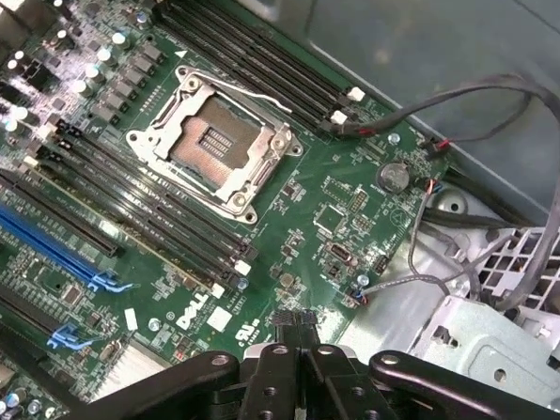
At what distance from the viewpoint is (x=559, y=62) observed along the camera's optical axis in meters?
0.157

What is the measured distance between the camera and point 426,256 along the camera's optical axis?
0.276 meters

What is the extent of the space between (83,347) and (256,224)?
130 millimetres

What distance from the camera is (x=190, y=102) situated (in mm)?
245

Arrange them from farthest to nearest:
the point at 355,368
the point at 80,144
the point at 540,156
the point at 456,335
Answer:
the point at 80,144 > the point at 540,156 > the point at 456,335 > the point at 355,368

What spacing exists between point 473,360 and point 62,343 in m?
0.229

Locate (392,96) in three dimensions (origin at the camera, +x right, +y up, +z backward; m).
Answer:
(0.077, 0.078, -0.253)

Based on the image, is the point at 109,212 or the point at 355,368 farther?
the point at 109,212

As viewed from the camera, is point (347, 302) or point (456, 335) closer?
point (456, 335)

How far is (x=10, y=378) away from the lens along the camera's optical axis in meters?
0.228

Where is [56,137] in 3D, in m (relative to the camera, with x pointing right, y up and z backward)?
(-0.141, 0.046, -0.231)

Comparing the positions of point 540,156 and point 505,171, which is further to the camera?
point 505,171

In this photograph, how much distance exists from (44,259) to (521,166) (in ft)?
1.031

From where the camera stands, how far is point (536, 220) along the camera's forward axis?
27.4cm

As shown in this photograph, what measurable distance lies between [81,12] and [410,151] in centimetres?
24.7

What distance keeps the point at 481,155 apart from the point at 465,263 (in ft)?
0.263

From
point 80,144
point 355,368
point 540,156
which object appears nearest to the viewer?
point 355,368

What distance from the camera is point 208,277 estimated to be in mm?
241

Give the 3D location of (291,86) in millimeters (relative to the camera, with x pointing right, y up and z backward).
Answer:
(8, 85, -257)

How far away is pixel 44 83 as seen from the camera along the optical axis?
0.245 metres

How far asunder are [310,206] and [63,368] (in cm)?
19.1

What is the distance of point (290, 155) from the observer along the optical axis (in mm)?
254

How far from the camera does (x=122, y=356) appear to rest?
230mm
